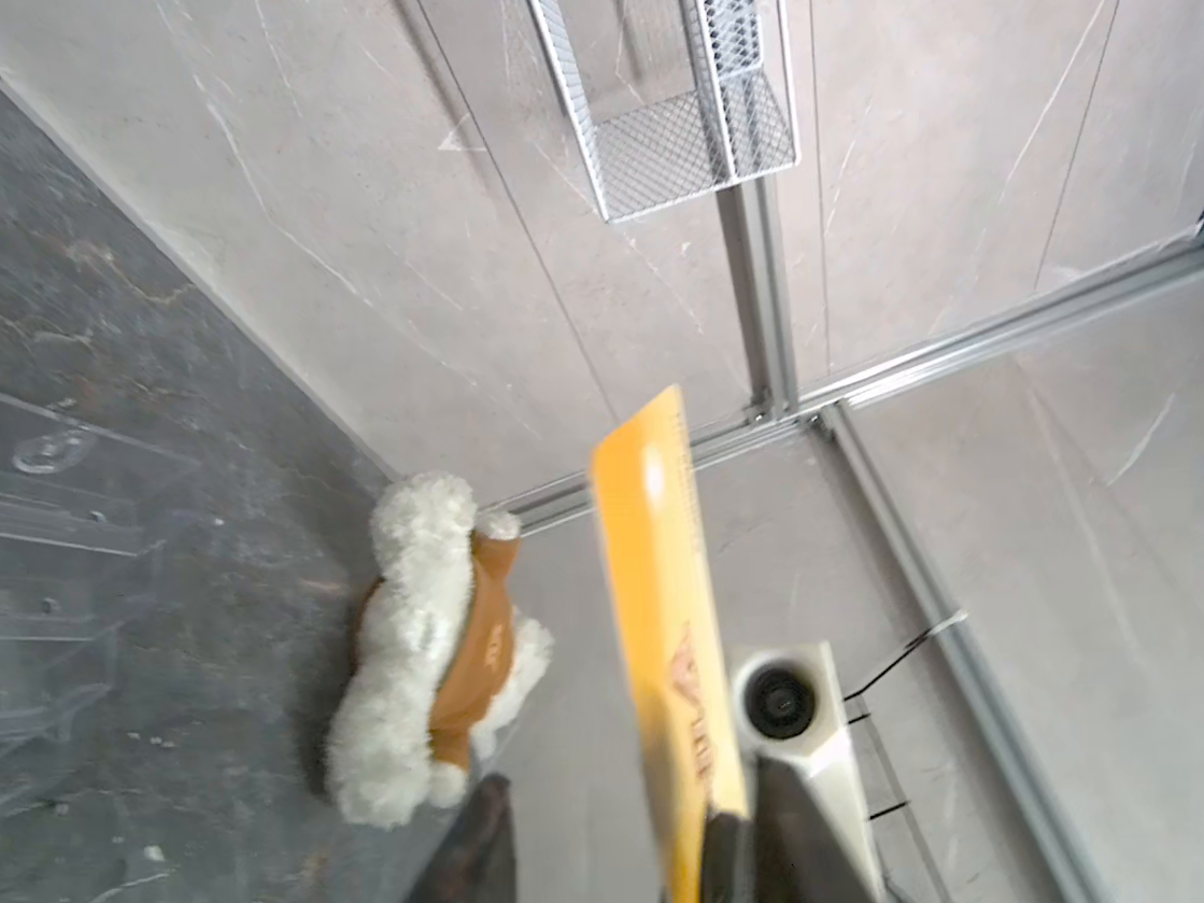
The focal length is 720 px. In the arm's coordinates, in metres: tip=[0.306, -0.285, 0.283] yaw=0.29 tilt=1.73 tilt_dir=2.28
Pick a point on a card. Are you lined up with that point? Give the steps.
Card: pixel (663, 603)
Where the gripper would land, going straight down: (636, 826)
Offset right in the image ≈ -0.025 m, ignoring height (the point only appears right of the landing spot because of the viewpoint)
Offset up in the image ≈ 0.000 m
Image right, in the arm's axes = (cos(yaw), sin(yaw)) = (cos(0.29), sin(0.29)) = (0.958, 0.286)
Image up, in the arm's axes = (-sin(yaw), cos(yaw)) = (-0.286, 0.958)
Move = offset right × image right + offset up × image up = -0.025 × (0.958, 0.286) + 0.000 × (-0.286, 0.958) = (-0.024, -0.007) m
Goal = tip + move = (0.306, -0.285) + (-0.024, -0.007) = (0.282, -0.292) m
Length of the move = √((-0.024)² + (-0.007)²) = 0.025 m
Lined up (within 0.02 m)? 0.025 ≥ 0.02, so no
